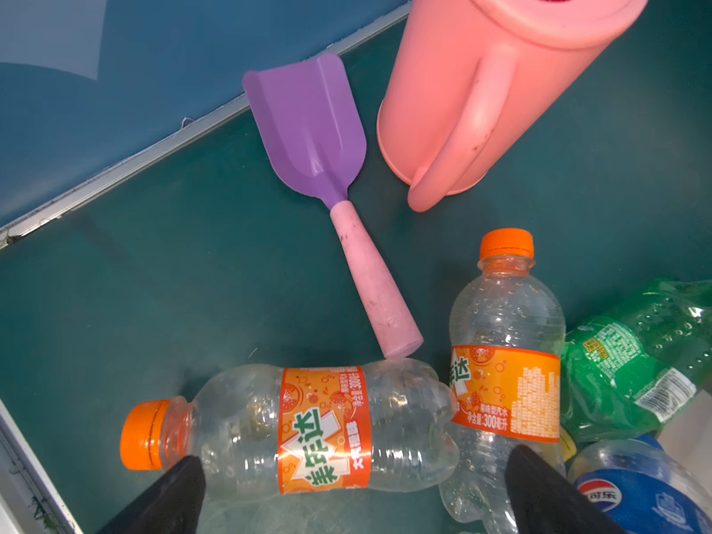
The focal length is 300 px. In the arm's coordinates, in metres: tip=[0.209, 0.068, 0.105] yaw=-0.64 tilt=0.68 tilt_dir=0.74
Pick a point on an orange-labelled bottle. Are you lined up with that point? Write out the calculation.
Orange-labelled bottle: at (321, 430)
Going straight down, the gripper lands at: (333, 439)
Gap right in the image ≈ -0.005 m
Gap up in the image ≈ 0.004 m
Image right, in the arm's axes = (cos(yaw), sin(yaw)) = (cos(-0.64), sin(-0.64)) = (0.802, -0.597)
Image up, in the arm's axes = (-sin(yaw), cos(yaw)) = (0.597, 0.802)
Move = gap right · image right + gap up · image up = -0.005 · (0.802, -0.597) + 0.004 · (0.597, 0.802) = (-0.002, 0.006) m
Goal = tip + move = (0.209, 0.068) + (-0.002, 0.006) = (0.207, 0.074) m
Length of the move = √((-0.002)² + 0.006²) = 0.006 m
Lined up (within 0.02 m)? 0.006 < 0.02, so yes
